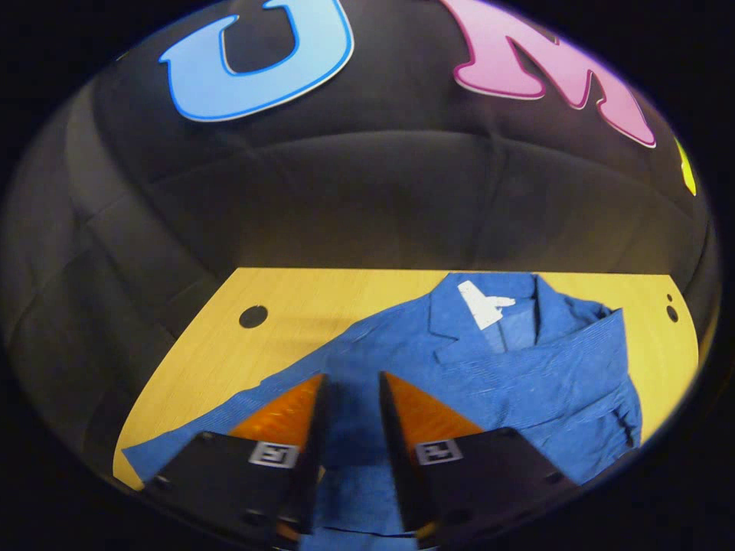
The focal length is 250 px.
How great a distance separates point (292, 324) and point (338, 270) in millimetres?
149

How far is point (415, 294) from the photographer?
379mm

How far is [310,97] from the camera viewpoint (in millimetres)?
229

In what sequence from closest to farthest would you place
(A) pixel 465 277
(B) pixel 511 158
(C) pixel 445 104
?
(C) pixel 445 104 → (B) pixel 511 158 → (A) pixel 465 277

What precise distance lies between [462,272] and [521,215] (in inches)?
5.83

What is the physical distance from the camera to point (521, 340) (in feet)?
0.884

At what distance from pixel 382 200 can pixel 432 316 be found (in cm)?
20.0

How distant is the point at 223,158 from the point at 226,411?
0.410 meters

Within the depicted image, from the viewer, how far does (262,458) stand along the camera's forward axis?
5.5cm

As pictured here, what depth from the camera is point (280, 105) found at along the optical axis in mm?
238

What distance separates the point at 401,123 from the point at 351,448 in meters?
0.413

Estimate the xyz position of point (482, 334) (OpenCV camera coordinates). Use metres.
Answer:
(0.152, 0.087, 0.289)

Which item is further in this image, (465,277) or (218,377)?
(465,277)

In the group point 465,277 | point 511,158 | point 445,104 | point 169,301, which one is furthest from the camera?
point 169,301

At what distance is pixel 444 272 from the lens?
41.7 centimetres

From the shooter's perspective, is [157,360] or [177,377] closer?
[177,377]

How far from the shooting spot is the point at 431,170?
29.1cm

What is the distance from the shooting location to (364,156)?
29.1 centimetres

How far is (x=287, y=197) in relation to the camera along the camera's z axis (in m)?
0.354

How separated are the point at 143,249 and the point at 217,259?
0.189 meters

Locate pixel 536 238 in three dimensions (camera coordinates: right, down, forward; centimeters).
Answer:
(27.5, -7.0, 32.8)

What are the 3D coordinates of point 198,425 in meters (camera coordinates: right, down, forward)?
(-0.208, 0.213, 0.196)

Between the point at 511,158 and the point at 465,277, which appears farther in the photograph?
the point at 465,277
